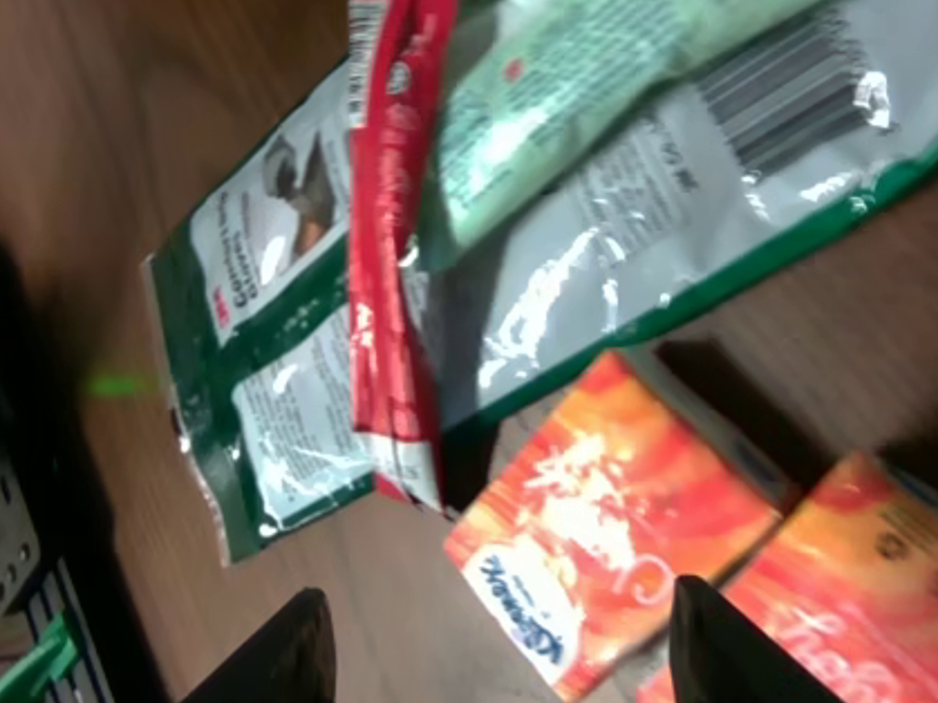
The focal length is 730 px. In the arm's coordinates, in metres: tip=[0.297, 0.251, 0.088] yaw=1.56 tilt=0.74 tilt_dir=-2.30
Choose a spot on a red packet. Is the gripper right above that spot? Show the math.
Red packet: pixel (395, 361)
Where the gripper would land: (676, 553)
Error right in the image ≈ -0.074 m
Error up in the image ≈ 0.042 m
Image right, in the arm's axes = (cos(yaw), sin(yaw)) = (cos(1.56), sin(1.56)) = (0.011, 1.000)
Image up, in the arm's axes = (-sin(yaw), cos(yaw)) = (-1.000, 0.011)
Move = error right * image right + error up * image up = -0.074 * (0.011, 1.000) + 0.042 * (-1.000, 0.011) = (-0.043, -0.074) m
Target = tip + move = (0.297, 0.251) + (-0.043, -0.074) = (0.254, 0.177) m
Distance to move = sqrt((-0.043)^2 + (-0.074)^2) = 0.086 m
Lined up (within 0.02 m)? 0.086 >= 0.02, so no
